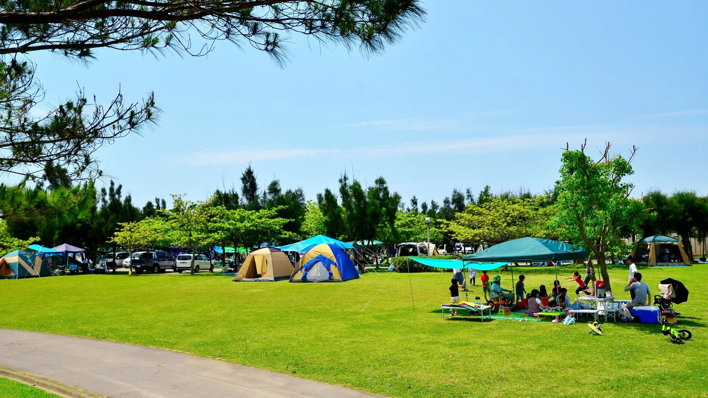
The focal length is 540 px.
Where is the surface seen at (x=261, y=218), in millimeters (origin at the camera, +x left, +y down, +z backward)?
(6089, 1281, -35875)

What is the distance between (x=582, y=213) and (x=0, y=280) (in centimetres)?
3182

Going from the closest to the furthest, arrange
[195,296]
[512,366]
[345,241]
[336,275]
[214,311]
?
[512,366] → [214,311] → [195,296] → [336,275] → [345,241]

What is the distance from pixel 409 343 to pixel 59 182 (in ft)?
20.7

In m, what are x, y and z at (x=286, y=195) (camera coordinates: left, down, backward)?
(7.47, -0.43, -59.88)

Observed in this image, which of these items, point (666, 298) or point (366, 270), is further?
point (366, 270)

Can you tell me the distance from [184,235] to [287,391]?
97.9ft

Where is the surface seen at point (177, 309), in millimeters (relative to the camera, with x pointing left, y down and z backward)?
(5025, 3135, -15438)

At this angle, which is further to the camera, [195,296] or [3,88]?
[195,296]

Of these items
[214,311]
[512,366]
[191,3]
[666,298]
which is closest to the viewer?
[191,3]

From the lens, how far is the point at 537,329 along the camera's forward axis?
1103cm

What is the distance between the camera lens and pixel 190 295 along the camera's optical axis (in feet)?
63.3

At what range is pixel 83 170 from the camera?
7.98m

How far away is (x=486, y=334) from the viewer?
10.6 metres

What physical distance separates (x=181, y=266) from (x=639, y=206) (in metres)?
32.4

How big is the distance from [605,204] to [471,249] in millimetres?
44063

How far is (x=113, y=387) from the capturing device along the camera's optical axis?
23.0 ft

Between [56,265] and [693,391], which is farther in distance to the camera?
[56,265]

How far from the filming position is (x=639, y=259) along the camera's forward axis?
35.1m

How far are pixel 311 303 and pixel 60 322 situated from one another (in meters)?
6.62

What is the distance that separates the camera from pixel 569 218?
12.9 m

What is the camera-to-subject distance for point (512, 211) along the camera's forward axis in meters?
34.3

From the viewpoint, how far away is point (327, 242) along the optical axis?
26766mm
